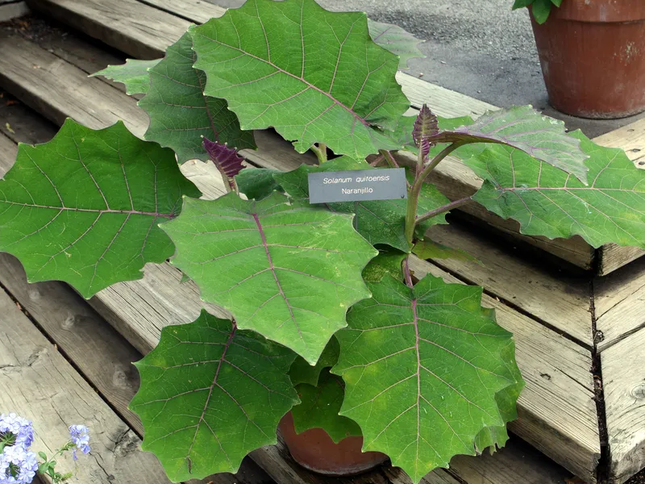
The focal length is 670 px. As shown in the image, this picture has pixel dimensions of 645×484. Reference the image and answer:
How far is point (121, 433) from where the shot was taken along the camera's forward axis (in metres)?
1.55

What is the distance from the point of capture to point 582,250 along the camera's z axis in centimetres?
141

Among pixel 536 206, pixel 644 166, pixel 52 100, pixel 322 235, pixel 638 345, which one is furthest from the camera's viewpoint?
pixel 52 100

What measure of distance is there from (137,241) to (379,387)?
0.42 meters

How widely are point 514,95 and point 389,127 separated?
4.29 ft

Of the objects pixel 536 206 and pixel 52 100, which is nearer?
pixel 536 206

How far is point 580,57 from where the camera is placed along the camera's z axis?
73.4 inches

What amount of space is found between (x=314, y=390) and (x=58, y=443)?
735 mm

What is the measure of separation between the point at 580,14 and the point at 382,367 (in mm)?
1280

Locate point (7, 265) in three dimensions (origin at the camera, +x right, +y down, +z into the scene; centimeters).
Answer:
(-101, 8, 216)

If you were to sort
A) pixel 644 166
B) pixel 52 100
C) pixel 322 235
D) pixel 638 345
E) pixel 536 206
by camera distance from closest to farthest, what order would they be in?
pixel 322 235 < pixel 536 206 < pixel 638 345 < pixel 644 166 < pixel 52 100

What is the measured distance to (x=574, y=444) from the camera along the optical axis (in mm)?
1184

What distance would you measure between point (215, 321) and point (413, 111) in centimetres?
103

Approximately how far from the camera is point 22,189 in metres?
0.99

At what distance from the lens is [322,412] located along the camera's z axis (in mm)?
1110

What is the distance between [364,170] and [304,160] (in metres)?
1.06

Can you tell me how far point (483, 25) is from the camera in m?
2.77

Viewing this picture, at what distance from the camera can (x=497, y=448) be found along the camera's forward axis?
4.40 feet

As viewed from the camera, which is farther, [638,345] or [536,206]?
[638,345]

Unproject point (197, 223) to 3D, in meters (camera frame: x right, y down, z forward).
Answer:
(-0.16, -0.02, 0.88)

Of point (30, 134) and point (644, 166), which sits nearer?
point (644, 166)

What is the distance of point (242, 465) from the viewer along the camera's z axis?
150 cm

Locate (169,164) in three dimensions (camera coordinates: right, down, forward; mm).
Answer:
(-248, -126, 1091)
